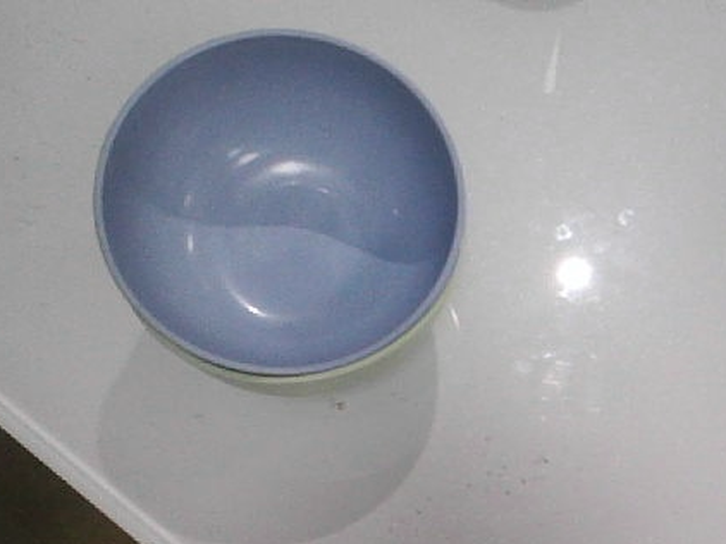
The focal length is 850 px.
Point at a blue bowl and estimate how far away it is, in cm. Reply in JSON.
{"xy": [279, 181], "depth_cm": 37.3}
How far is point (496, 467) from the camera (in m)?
0.354
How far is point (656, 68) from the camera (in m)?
0.445
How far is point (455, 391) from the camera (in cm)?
36.7
